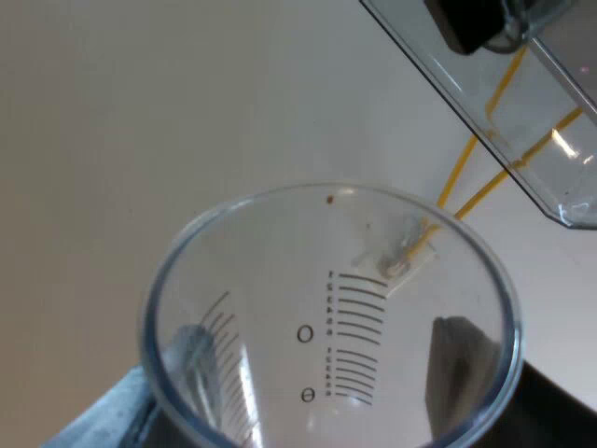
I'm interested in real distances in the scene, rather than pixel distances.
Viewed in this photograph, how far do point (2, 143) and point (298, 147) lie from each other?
0.464 m

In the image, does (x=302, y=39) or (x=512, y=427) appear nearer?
(x=512, y=427)

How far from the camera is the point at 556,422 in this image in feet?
0.247

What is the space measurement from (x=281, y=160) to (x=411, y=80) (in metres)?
0.232

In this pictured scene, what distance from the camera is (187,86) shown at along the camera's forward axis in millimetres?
881

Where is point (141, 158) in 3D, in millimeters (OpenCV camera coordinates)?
(-258, -126, 891)

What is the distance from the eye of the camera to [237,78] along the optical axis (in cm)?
87.9

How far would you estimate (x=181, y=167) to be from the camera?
888 millimetres

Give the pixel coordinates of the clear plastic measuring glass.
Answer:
(280, 271)

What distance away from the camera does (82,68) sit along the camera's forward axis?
0.889 metres

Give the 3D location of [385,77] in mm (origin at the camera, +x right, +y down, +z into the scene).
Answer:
(121, -246, 865)

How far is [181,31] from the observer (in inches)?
34.57

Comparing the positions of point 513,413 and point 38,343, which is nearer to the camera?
point 513,413

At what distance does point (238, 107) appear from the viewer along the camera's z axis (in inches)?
34.72

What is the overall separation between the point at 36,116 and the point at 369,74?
0.525 metres

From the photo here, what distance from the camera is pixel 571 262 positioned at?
0.847m

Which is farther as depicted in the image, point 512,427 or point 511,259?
point 511,259

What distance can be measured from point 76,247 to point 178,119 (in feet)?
0.850
